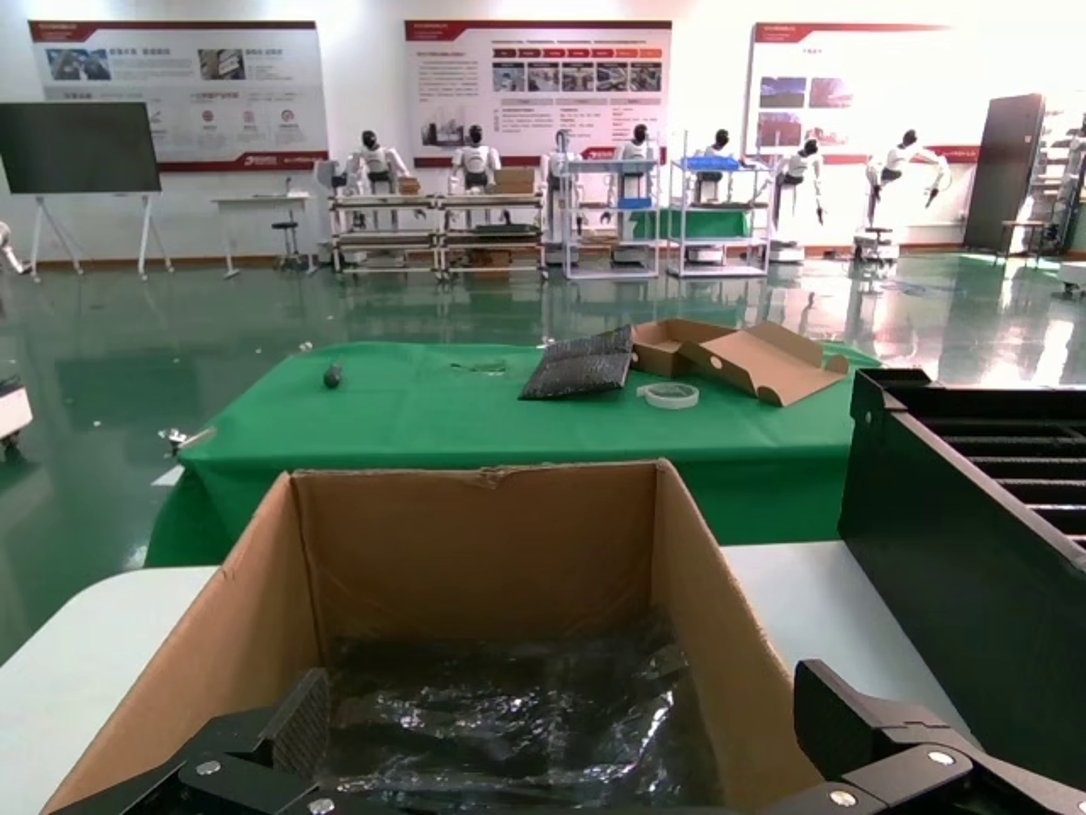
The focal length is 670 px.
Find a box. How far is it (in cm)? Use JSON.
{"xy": [767, 360], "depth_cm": 119.3}
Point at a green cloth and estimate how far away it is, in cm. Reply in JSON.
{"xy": [759, 466], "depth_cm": 91.3}
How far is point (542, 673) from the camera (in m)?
0.387
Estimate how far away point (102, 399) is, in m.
3.701
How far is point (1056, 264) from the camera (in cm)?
681.6
